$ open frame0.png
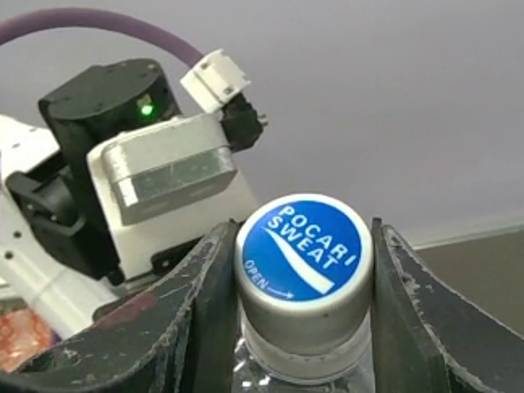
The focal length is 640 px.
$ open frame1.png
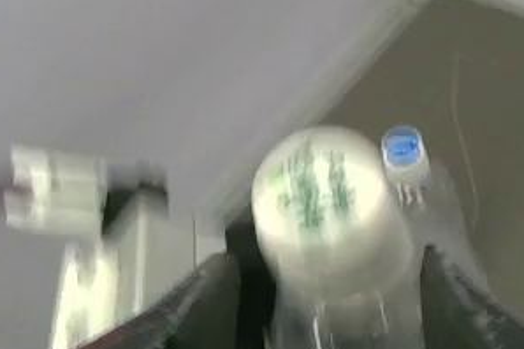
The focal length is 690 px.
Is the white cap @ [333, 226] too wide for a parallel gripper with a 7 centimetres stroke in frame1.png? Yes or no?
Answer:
No.
